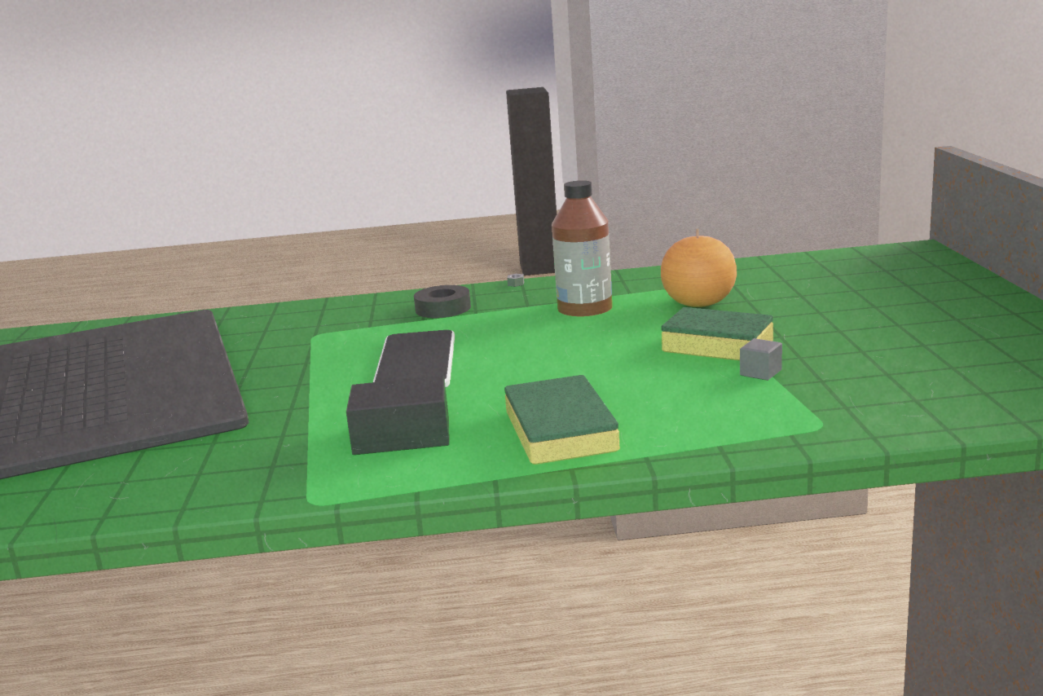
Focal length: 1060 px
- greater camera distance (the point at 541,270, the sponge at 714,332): point at 541,270
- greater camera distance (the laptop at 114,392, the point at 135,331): point at 135,331
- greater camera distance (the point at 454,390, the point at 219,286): point at 219,286
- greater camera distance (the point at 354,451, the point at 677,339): point at 677,339
